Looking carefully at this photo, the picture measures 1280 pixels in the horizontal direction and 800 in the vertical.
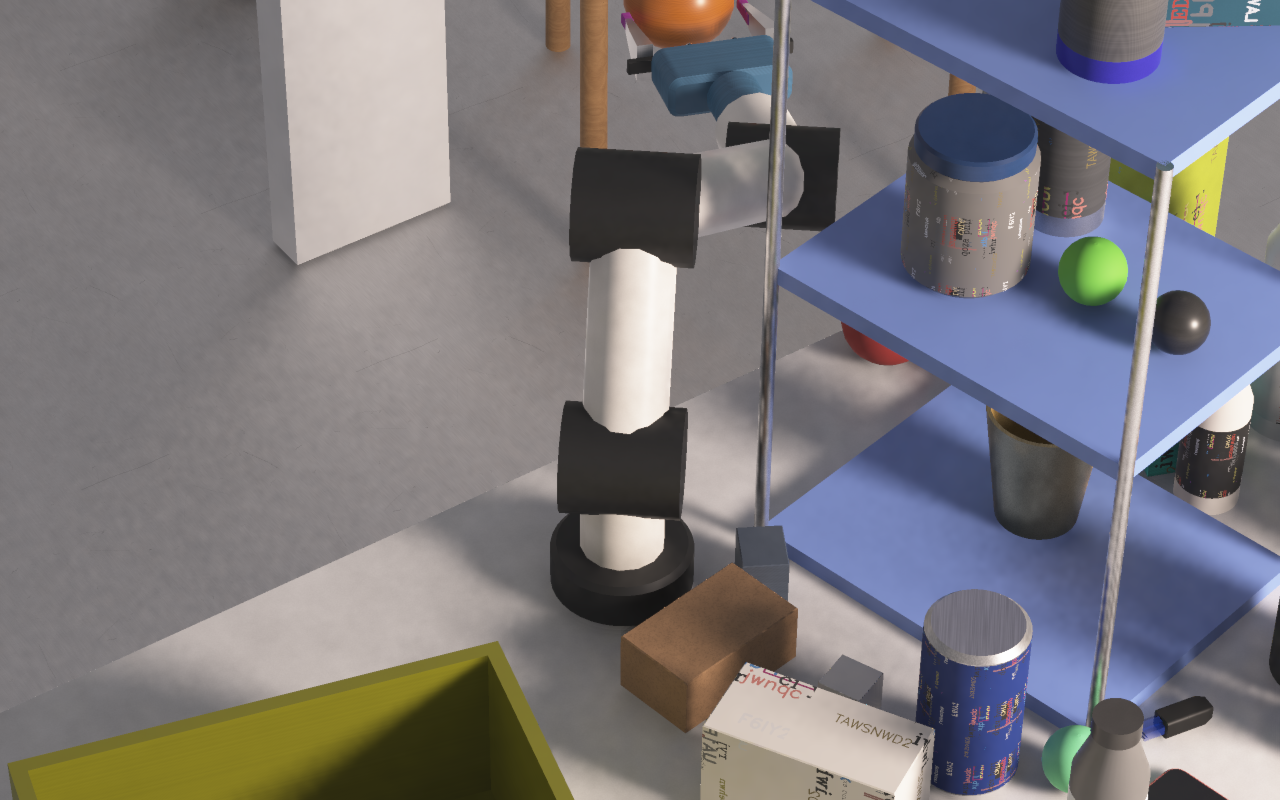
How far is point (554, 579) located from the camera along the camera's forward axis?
2.419 m

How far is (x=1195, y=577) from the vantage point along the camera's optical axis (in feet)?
7.977

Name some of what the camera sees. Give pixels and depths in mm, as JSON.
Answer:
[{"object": "can", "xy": [974, 689], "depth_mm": 2232}, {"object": "bottle", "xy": [1111, 755], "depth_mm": 2151}]

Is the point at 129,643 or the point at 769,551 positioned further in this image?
the point at 129,643

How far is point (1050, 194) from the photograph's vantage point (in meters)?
2.324

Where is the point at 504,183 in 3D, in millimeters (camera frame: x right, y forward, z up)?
(-145, 3976, 232)

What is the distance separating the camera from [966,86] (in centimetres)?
378.0

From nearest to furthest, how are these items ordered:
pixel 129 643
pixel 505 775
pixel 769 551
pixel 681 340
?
pixel 505 775
pixel 769 551
pixel 129 643
pixel 681 340

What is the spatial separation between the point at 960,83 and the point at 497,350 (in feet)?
1.788

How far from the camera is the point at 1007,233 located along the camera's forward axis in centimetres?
226.1

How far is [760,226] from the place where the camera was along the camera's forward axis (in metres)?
2.576

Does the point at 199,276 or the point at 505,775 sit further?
the point at 199,276

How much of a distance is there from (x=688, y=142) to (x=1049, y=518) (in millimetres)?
1648

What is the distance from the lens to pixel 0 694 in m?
3.389

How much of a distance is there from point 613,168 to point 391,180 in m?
1.578

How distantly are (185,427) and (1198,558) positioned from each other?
147.7cm

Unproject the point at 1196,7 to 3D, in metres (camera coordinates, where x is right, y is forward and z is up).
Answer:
(0.319, 2.122, 0.225)

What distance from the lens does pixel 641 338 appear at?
233.3cm
